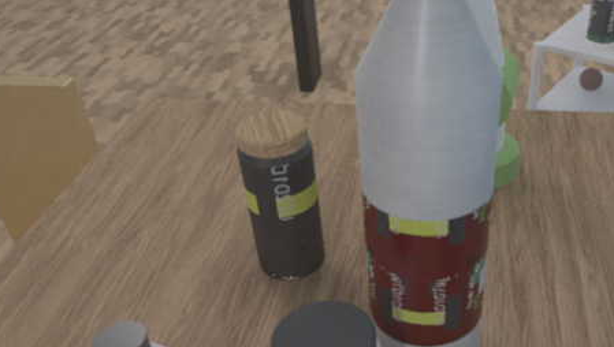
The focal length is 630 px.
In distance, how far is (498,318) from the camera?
504 mm

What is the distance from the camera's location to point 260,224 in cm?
54.1

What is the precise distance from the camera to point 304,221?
1.766ft

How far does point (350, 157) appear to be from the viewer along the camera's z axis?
742 millimetres

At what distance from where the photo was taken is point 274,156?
500 millimetres

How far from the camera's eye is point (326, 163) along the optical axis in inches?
29.02

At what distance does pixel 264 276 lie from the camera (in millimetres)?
584

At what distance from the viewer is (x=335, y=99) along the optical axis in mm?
2944

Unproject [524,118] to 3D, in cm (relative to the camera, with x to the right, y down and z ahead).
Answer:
(27.8, -7.2, 78.3)

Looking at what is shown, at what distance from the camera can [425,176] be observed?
36.0cm
